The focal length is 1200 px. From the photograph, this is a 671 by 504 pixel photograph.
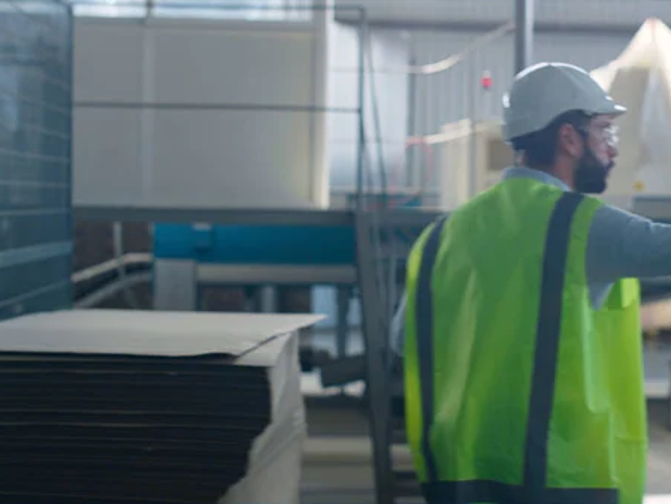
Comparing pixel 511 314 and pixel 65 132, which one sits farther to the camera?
pixel 65 132

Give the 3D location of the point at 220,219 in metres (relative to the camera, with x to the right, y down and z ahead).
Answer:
(-0.77, -0.22, 8.06)

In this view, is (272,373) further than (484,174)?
No

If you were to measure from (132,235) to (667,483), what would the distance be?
11.6 meters

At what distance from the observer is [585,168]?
2.65 metres

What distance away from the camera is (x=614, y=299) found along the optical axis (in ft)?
7.97

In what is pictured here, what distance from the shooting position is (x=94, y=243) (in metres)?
17.9

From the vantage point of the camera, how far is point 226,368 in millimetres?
2088

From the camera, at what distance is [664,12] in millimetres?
19993

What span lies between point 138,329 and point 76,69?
6.54 m

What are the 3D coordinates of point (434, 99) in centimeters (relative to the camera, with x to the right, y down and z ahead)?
(152, -234, 1836)

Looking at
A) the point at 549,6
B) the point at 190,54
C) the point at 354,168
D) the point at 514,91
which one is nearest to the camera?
the point at 514,91

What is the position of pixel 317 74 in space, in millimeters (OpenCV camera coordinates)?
(-129, -1278, 8601)

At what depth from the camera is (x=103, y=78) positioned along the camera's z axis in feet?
28.6

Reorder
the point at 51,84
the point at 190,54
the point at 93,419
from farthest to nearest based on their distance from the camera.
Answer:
the point at 190,54 → the point at 51,84 → the point at 93,419

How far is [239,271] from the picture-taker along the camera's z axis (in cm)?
1007

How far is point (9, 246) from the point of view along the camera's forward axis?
11.0 feet

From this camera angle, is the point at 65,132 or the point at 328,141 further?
the point at 328,141

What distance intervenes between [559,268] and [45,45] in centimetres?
200

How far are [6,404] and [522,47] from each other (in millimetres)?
3749

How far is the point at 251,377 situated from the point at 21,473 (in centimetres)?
42

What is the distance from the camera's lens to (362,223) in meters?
7.40

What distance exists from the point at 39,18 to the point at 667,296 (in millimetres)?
8635
